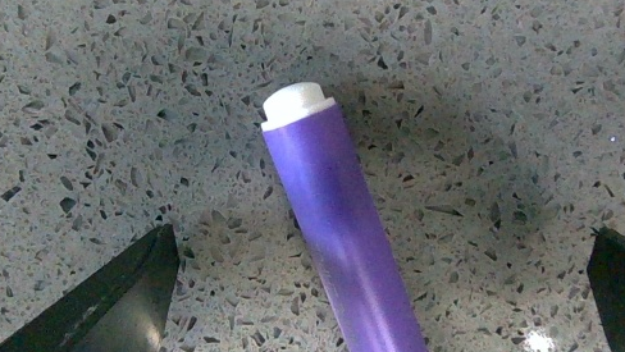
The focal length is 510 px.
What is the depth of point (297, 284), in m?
0.108
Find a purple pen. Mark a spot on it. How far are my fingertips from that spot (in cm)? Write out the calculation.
Where the fingertips would meet: at (375, 247), depth: about 10.2 cm
Purple pen: at (308, 138), depth: about 9.4 cm
Forward = object depth - fingertip depth = 9.4 - 10.2 = -0.8 cm
Right of the fingertips: about -1.3 cm
Down from the fingertips: about -2.2 cm
Distance = sqrt(forward^2 + right^2 + down^2) = sqrt((-0.8)^2 + (-1.3)^2 + (-2.2)^2) = 2.7 cm
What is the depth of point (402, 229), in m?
0.109
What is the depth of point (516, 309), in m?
0.112
